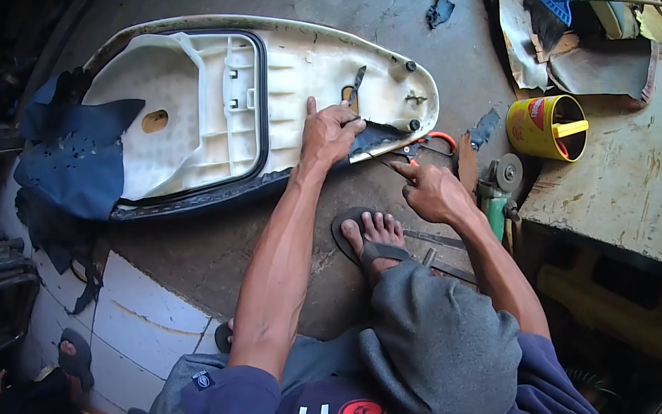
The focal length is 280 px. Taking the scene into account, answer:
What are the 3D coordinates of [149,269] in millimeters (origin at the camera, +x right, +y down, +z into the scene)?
(-408, 127, 527)

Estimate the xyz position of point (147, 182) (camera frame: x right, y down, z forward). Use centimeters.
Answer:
(-32.6, -5.1, 42.6)

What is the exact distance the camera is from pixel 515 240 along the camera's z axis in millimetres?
586

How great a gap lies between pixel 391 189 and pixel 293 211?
0.889 ft

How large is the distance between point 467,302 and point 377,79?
429 millimetres

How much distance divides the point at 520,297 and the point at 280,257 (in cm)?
30.4

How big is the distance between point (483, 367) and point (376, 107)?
448 mm

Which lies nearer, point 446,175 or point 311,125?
point 446,175

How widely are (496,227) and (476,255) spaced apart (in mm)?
290

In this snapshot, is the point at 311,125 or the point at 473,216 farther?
the point at 311,125

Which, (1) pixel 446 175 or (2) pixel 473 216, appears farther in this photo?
(1) pixel 446 175

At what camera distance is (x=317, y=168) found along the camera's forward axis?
0.40 m

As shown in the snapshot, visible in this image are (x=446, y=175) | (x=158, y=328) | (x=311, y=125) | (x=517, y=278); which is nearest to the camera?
(x=517, y=278)

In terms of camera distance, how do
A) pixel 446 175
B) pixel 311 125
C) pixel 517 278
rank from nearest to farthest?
pixel 517 278
pixel 446 175
pixel 311 125

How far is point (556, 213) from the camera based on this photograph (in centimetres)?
44.8

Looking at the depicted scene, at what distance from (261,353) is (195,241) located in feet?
1.16

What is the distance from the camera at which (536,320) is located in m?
0.27

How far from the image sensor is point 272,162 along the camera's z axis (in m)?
0.47

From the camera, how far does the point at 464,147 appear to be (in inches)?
21.09

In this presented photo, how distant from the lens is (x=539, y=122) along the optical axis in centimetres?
46.2

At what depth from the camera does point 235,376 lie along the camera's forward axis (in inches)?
8.97

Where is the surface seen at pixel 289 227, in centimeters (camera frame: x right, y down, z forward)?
(-5.2, 2.5, 35.0)

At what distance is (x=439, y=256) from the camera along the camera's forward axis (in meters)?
0.60
